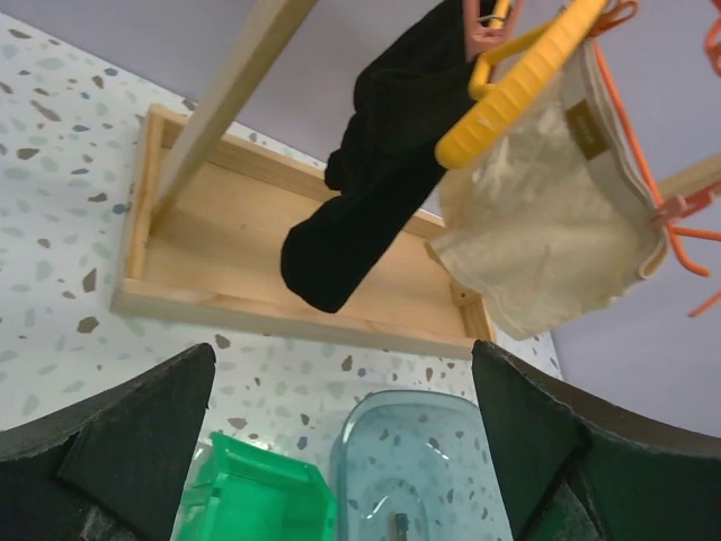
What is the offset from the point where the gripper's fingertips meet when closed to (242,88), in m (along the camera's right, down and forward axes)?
(-0.084, -0.161, 0.174)

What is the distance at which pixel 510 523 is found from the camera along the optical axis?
112 mm

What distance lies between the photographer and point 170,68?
560mm

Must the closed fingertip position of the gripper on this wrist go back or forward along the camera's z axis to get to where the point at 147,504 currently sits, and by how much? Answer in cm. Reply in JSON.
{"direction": "back", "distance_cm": 4.8}

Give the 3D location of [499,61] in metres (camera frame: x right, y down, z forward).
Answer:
(0.063, -0.101, 0.207)

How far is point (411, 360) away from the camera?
2.195ft

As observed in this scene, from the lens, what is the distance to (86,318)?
1.347 ft

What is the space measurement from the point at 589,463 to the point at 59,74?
628mm

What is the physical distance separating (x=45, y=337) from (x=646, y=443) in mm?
458

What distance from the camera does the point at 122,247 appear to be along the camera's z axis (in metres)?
0.441

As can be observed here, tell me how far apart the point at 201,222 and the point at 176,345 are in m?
0.154

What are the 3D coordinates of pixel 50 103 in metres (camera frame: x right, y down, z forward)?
(-0.346, -0.186, 0.473)

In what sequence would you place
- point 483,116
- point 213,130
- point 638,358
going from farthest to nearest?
1. point 638,358
2. point 213,130
3. point 483,116

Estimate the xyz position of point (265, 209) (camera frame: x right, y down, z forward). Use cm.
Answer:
(-13.9, -8.8, 59.8)

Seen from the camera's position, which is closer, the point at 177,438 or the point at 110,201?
the point at 177,438

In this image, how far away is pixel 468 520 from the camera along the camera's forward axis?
1.994ft

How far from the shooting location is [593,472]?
0.071 metres

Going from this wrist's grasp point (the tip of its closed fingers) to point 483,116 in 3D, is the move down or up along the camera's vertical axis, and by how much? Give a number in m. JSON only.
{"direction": "up", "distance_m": 0.085}

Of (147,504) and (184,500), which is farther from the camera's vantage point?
(184,500)

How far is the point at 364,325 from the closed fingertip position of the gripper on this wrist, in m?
0.416

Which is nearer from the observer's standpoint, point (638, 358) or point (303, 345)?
point (303, 345)

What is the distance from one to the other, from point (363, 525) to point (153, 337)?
1.036ft

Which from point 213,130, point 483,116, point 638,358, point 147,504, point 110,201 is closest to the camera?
point 147,504

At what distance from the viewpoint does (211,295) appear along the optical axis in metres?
0.443

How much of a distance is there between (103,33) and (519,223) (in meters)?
0.531

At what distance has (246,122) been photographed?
2.120ft

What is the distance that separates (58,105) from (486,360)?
0.554 m
